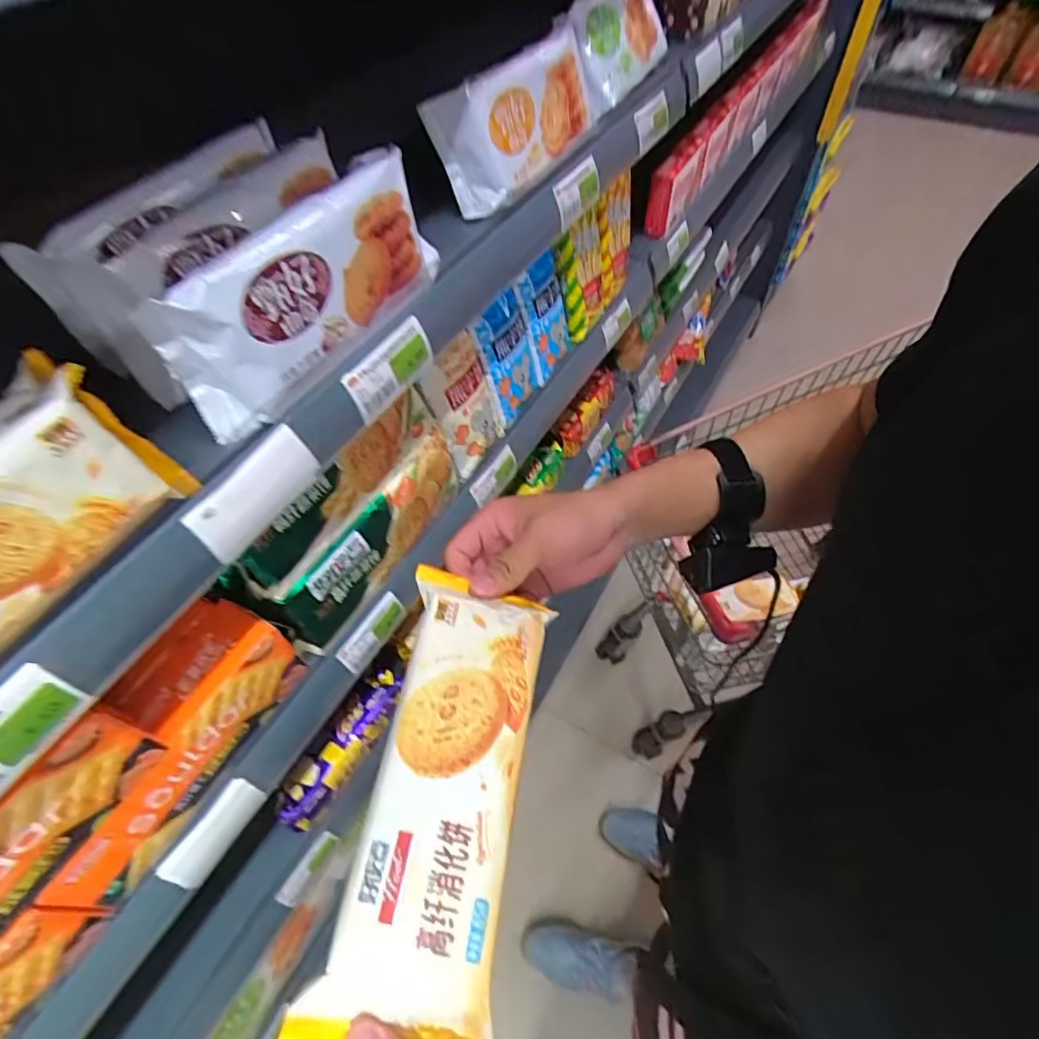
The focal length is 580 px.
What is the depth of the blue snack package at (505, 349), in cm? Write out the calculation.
Edges: (511, 287), (505, 428)
Actual size ≈ 15.6 cm
Size in pixels = √((511 − 505)² + (428 − 287)²) = 141 px
Distance = focal length × actual size ÷ size in pixels = 580 × 15.6 ÷ 141 = 64.2 cm
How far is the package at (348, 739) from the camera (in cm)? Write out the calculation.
Edges: (400, 670), (283, 824)
Actual size ≈ 22.8 cm
Size in pixels = √((400 − 283)² + (824 − 670)²) = 193 px
Distance = focal length × actual size ÷ size in pixels = 580 × 22.8 ÷ 193 = 68.5 cm
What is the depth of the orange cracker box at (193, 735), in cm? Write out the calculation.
Edges: (256, 615), (35, 905)
Actual size ≈ 28.0 cm
Size in pixels = √((256 − 35)² + (905 − 615)²) = 365 px
Distance = focal length × actual size ÷ size in pixels = 580 × 28.0 ÷ 365 = 44.5 cm
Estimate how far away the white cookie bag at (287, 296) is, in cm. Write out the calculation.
Edges: (171, 376), (413, 211)
Actual size ≈ 18.5 cm
Size in pixels = √((413 − 171)² + (376 − 211)²) = 293 px
Distance = focal length × actual size ÷ size in pixels = 580 × 18.5 ÷ 293 = 36.6 cm
